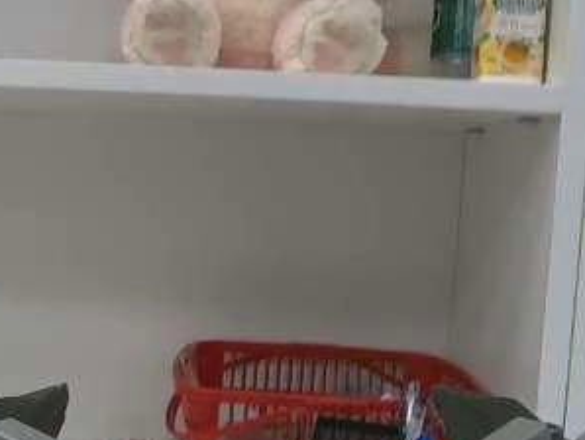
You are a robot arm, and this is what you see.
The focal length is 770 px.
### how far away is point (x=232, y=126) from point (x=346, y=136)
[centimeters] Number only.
11.0

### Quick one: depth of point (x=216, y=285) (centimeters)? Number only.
75.2

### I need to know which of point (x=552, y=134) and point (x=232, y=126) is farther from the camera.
point (x=232, y=126)

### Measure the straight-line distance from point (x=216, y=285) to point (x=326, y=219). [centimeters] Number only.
12.5

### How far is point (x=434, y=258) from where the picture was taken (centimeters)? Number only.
76.2

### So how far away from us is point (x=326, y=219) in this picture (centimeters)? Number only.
75.4

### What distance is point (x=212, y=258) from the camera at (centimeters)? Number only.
75.1

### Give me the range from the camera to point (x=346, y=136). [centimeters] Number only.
75.0

